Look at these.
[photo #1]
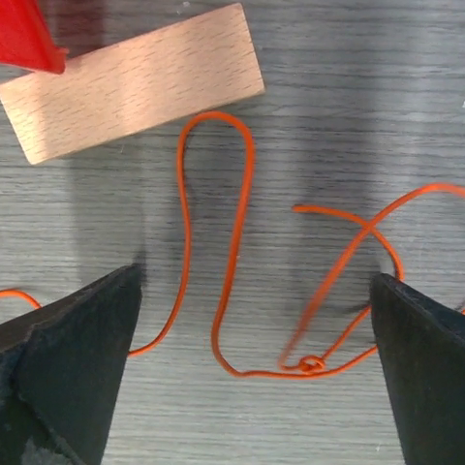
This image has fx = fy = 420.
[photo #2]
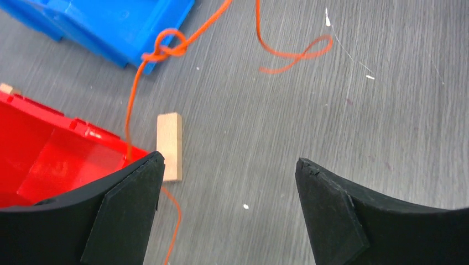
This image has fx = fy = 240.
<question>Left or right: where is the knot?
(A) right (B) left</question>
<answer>B</answer>
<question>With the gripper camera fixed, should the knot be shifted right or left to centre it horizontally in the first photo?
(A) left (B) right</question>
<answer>A</answer>
